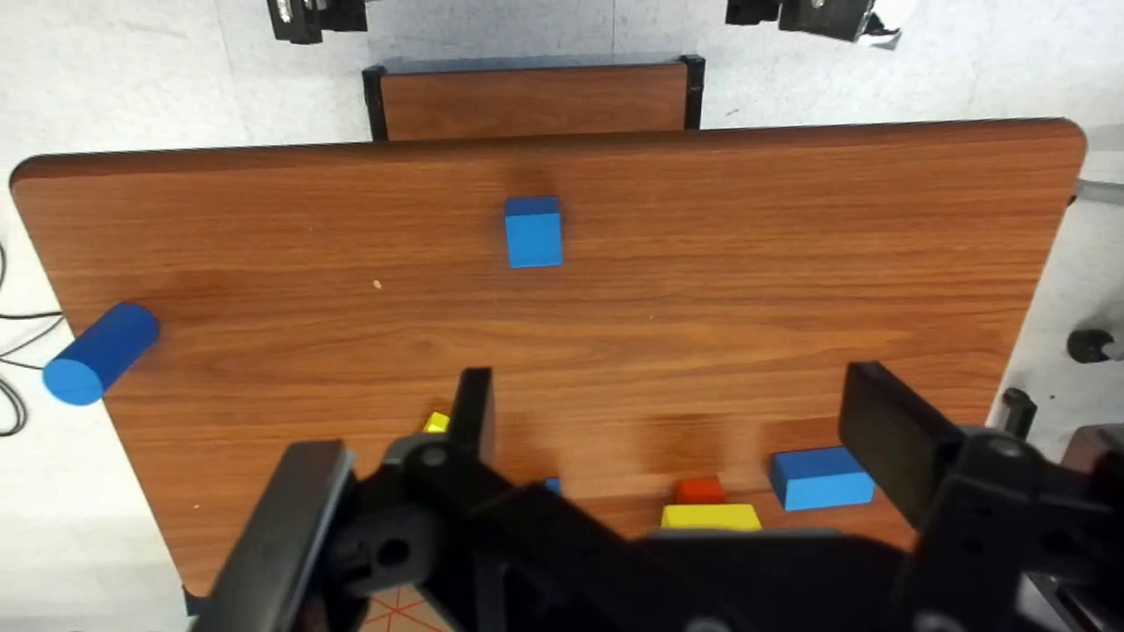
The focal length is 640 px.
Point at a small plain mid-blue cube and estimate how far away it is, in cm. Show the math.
Pixel: (532, 220)
Edge pixels: (531, 197), (535, 266)
Apparent size = sqrt((535 - 531)**2 + (266 - 197)**2) = 69 px
Actual size ~ 3.7 cm
Depth = focal length * actual size / apparent size = 640 * 3.7 / 69 = 34.3 cm
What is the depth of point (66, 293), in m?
0.38
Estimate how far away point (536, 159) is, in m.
0.35
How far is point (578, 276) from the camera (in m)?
0.38
